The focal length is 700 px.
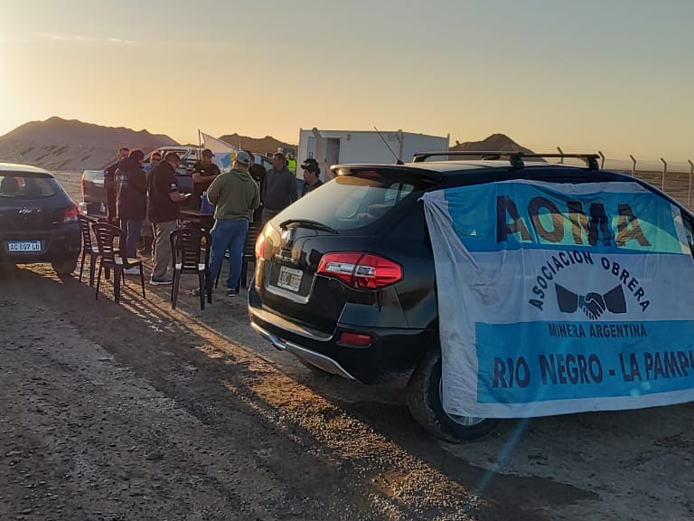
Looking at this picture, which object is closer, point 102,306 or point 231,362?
point 231,362

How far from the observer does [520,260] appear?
4915 millimetres

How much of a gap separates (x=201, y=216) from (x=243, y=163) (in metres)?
2.72

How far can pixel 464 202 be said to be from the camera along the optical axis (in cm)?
486

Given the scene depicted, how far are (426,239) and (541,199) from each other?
1031 mm

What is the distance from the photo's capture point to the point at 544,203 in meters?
5.16

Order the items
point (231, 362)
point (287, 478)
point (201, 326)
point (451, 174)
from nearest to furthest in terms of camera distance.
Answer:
point (287, 478) → point (451, 174) → point (231, 362) → point (201, 326)

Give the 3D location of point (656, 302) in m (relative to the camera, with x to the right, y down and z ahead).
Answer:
(2.30, 0.30, 5.54)

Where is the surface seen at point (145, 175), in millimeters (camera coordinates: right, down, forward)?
(-3064, -1285, 10402)

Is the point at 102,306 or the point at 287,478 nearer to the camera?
the point at 287,478

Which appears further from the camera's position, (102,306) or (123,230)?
(123,230)

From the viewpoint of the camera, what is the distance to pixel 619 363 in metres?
5.26

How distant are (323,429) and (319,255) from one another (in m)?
1.20

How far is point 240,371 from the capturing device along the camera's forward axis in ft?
19.9

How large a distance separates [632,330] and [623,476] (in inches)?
45.5

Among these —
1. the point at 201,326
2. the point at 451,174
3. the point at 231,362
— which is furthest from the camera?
the point at 201,326

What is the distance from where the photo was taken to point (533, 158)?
222 inches

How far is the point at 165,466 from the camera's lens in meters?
4.17

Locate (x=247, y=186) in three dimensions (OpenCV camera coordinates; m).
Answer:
(-1.30, -0.96, 8.98)

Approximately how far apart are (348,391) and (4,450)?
2.62 meters

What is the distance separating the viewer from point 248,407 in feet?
17.1

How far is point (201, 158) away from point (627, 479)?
12985mm

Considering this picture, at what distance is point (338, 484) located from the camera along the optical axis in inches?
163
